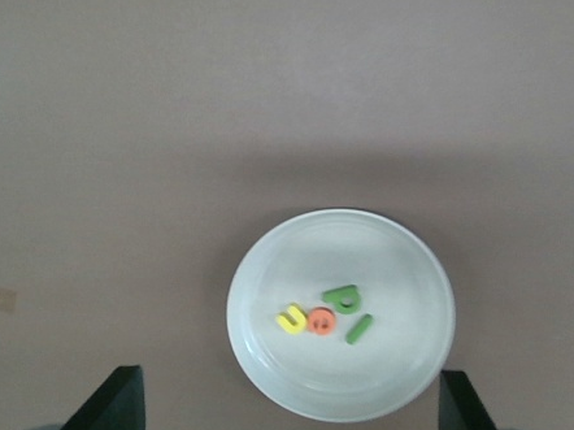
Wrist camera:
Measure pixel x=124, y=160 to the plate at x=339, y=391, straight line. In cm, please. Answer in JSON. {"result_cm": 28.9}
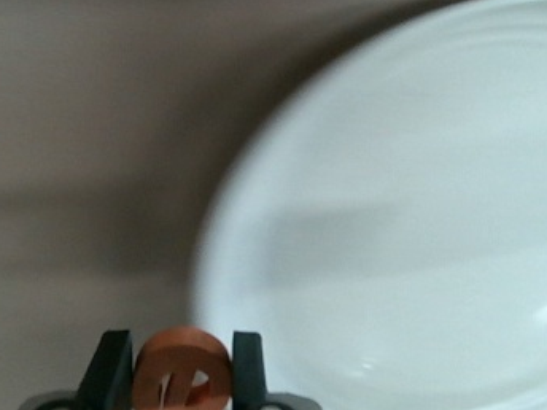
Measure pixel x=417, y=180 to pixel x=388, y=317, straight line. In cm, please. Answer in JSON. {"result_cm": 5.6}
